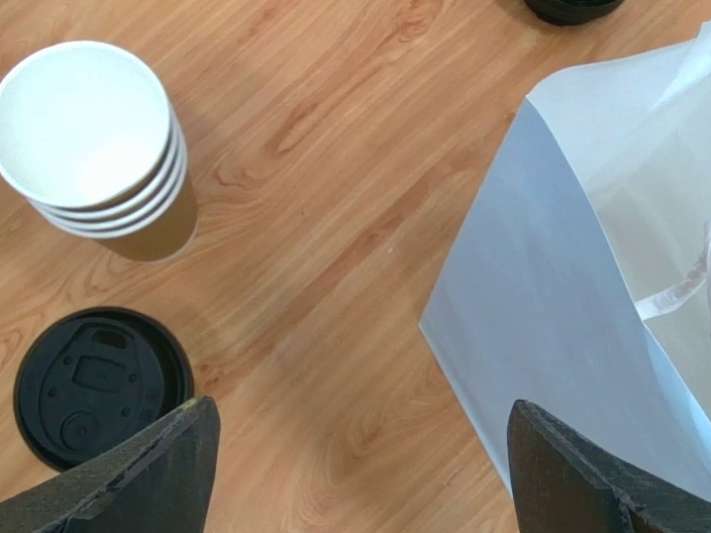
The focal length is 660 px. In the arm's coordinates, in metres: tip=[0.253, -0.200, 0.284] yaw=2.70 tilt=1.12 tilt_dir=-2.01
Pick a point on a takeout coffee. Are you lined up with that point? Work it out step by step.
Takeout coffee: at (102, 388)
Going straight down, the gripper lands at: (364, 473)
Error right in the picture: about -0.129 m
Error up in the picture: about 0.035 m
Picture right, in the arm's axes = (cos(yaw), sin(yaw)) = (cos(2.70), sin(2.70)) = (-0.904, 0.427)
Picture up, in the arm's axes = (-sin(yaw), cos(yaw)) = (-0.427, -0.904)
Move = error right * picture right + error up * picture up = -0.129 * (-0.904, 0.427) + 0.035 * (-0.427, -0.904) = (0.102, -0.087) m
Goal = tip + move = (0.253, -0.200) + (0.102, -0.087) = (0.355, -0.287) m
Length of the move = sqrt(0.102^2 + (-0.087)^2) = 0.134 m
Lined up (within 0.02 m)? 0.134 >= 0.02, so no
